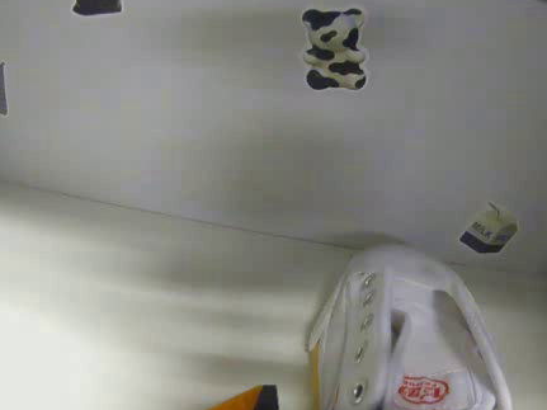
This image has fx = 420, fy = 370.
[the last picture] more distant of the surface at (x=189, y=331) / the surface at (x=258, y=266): The surface at (x=258, y=266).
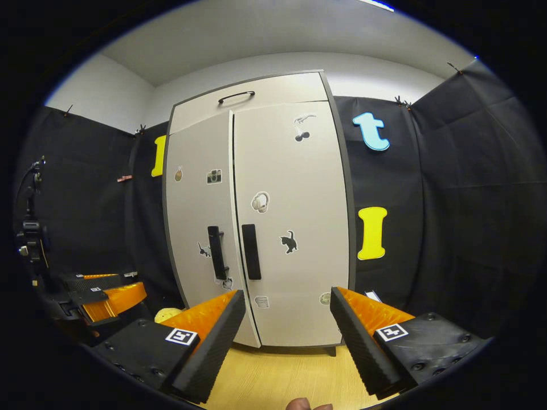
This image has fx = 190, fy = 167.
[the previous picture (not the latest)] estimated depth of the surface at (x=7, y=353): 17.0 cm.
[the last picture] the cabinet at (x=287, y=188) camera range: 41.2 cm.
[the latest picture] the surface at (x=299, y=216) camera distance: 40.6 cm.
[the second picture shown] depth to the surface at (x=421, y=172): 83.0 cm.
